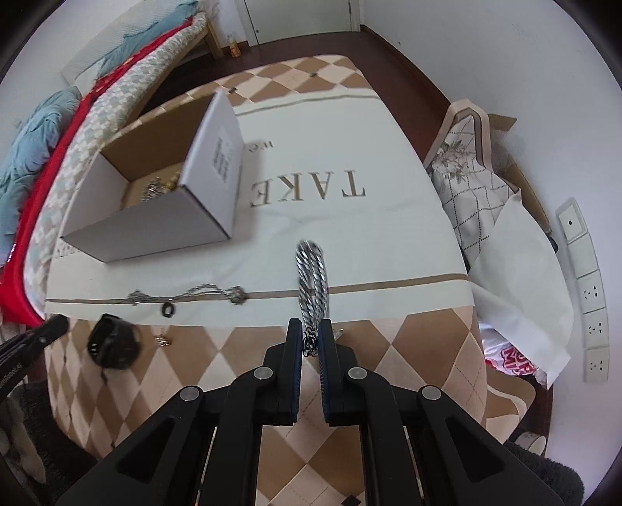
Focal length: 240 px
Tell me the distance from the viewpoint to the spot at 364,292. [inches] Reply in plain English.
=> Approximately 6.3 inches.
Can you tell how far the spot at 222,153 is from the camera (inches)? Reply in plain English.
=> It's about 6.6 inches away.
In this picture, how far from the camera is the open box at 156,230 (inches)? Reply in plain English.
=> Approximately 6.1 inches.
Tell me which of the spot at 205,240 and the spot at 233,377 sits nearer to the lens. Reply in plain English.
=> It's the spot at 233,377.
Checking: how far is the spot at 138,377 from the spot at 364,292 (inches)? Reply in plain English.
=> I'd say 8.1 inches.
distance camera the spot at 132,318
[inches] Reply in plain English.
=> 6.9 inches, roughly.
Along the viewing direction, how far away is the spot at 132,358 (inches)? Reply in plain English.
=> That's 6.4 inches.
